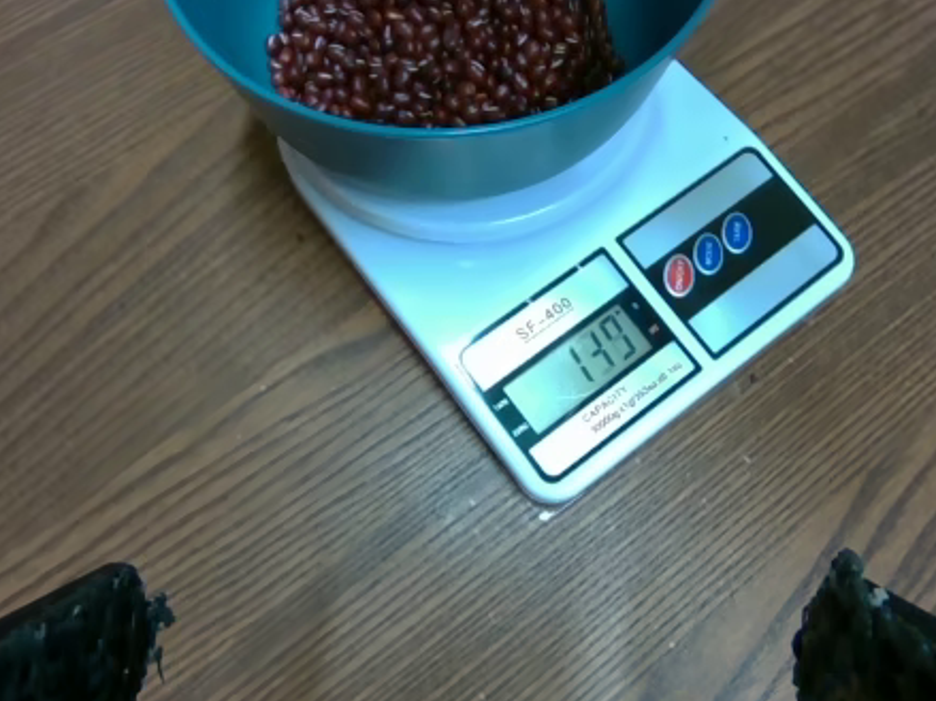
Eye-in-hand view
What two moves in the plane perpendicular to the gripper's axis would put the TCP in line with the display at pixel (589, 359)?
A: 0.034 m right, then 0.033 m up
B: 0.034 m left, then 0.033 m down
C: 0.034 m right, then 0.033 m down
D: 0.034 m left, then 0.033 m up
C: 0.034 m right, then 0.033 m down
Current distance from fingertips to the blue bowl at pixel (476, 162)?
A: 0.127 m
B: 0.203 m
A: 0.127 m
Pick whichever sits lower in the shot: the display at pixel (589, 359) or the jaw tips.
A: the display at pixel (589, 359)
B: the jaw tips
B: the jaw tips
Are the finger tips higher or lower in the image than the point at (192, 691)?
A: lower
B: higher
B: higher
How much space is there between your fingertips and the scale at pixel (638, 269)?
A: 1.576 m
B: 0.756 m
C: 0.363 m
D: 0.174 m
D: 0.174 m
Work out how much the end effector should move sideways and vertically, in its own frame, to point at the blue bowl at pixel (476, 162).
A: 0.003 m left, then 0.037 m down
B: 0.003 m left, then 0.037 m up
B: 0.003 m left, then 0.037 m up
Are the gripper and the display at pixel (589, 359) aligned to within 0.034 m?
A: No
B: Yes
A: No
